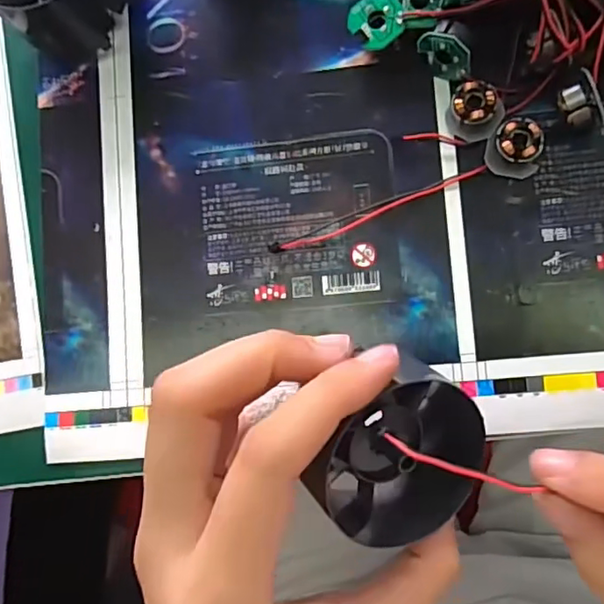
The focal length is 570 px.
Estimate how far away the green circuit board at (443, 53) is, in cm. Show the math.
Edge pixels: (416, 50), (470, 50)
True span ≈ 2.0 cm
Span in pixels = 470 - 416 = 54 px
Distance = focal length · true span / span in pixels = 570 · 2.0 / 54 = 21.1 cm
